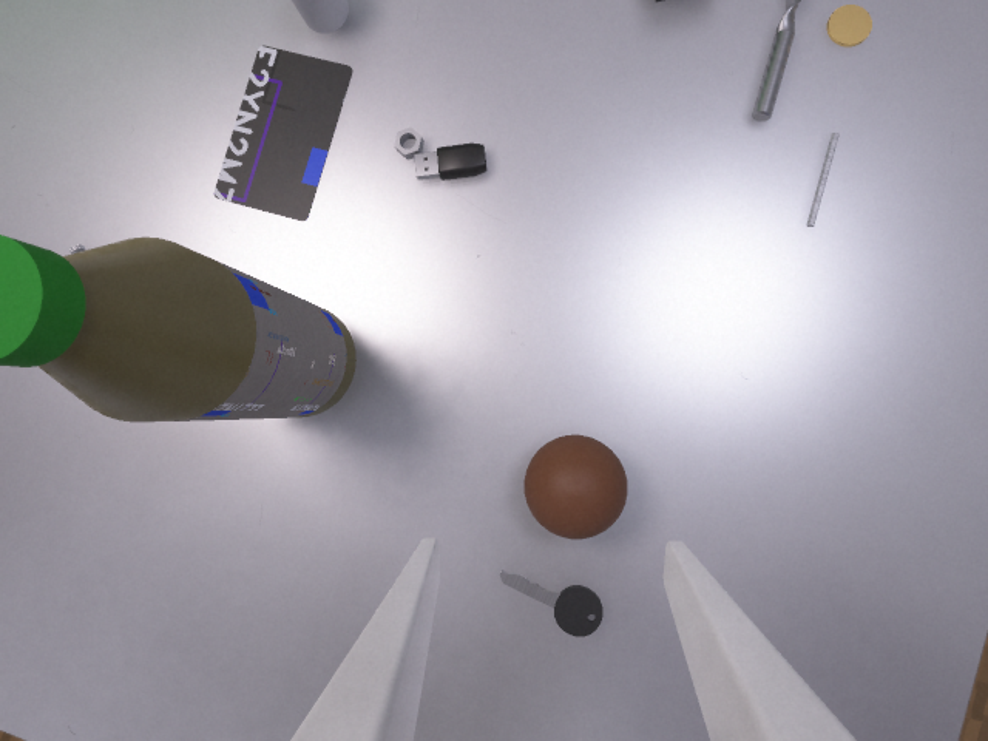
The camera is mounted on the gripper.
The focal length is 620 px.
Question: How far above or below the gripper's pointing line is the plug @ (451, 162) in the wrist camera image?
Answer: Up by 113 mm.

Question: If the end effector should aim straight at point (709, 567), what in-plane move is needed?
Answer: Right by 82 mm and down by 68 mm.

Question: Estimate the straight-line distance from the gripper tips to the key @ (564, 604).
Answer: 123 mm.

